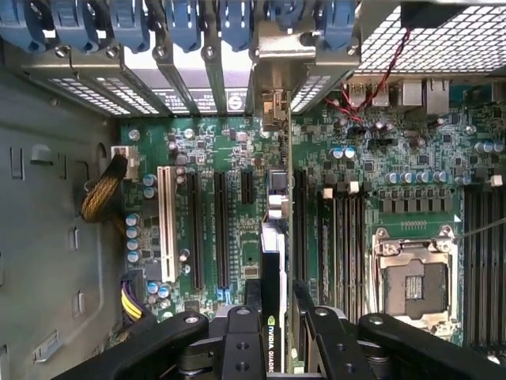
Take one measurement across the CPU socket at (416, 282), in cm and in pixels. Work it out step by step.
Real size: about 7.4 cm
Edge pixels: (372, 282), (458, 282)
Size in pixels = 458 - 372 = 86 px
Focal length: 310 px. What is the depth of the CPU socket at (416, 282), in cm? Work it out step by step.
Distance = focal length * real size / size in pixels = 310 * 7.4 / 86 = 26.7 cm
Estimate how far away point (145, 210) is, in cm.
23.5
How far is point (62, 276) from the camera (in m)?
0.168
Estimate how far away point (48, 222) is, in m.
0.157
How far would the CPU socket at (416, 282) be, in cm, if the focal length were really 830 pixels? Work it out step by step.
Distance = focal length * real size / size in pixels = 830 * 7.4 / 86 = 71.4 cm
